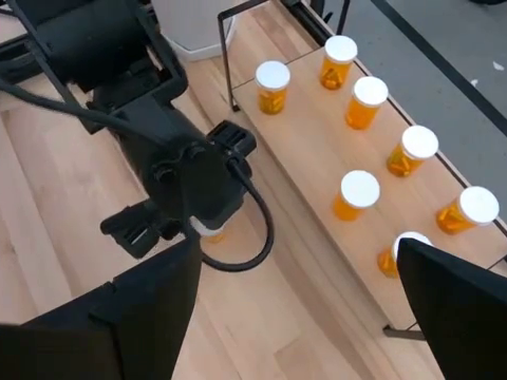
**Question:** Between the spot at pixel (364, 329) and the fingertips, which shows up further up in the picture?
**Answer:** the fingertips

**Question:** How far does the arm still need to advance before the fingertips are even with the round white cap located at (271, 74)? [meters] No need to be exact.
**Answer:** about 0.38 meters

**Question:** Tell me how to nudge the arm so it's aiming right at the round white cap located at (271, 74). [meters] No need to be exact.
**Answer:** left 0.01 meters, then up 0.04 meters

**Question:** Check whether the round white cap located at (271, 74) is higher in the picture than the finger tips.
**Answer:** yes

